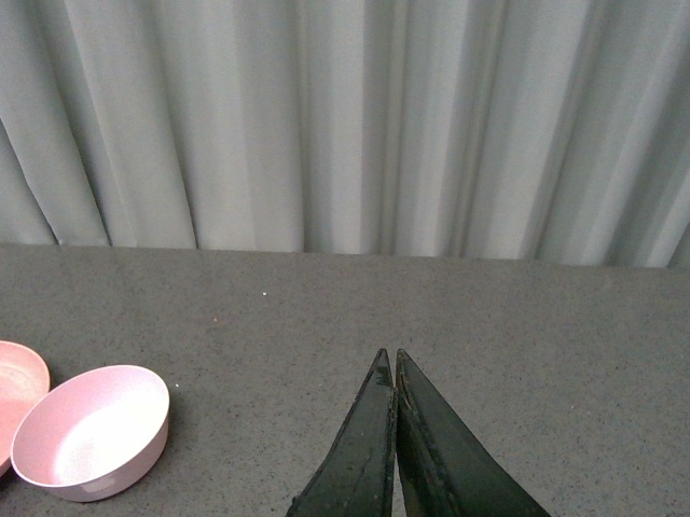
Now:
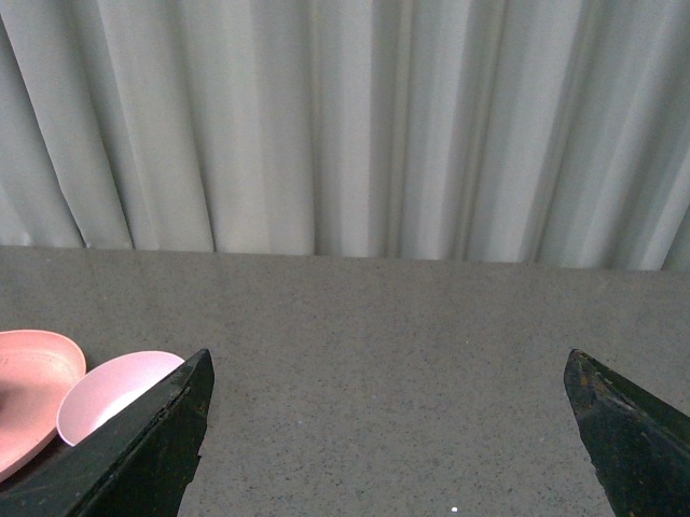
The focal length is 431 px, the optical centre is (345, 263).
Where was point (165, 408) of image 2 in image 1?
on the gripper
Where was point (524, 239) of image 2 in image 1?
[525, 235]
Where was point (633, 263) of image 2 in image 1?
[639, 260]
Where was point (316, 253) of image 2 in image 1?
[305, 250]
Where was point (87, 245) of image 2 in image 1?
[59, 241]
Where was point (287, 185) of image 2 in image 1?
[273, 178]
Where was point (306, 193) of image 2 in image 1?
[294, 186]
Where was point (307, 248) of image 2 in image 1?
[296, 244]
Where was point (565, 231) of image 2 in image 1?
[568, 226]
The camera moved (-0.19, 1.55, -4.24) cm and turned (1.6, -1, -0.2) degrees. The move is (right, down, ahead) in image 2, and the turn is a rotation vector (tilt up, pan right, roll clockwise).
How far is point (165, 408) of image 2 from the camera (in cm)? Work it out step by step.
Match in image 1: it moves with the camera, so can't triangulate
Depth ≈ 7.7 cm
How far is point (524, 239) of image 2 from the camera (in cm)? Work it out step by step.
Match in image 1: (525, 235)
Lens distortion: small
Without the rotation = (525, 235) rotated by (-1.6, 1, 0.2) degrees = (534, 248)
Shift in x = 534 − 524 = 10 px
Pixels from centre = 534 − 345 = 189 px
Depth = (focal length × move right − pixels from centre × move ahead) / shift = (431 × (-0.19) − 189 × (-4.24)) / 10 = (-81.89 − (-801.36)) / 10 = 719.47 / 10 = 71.9 cm
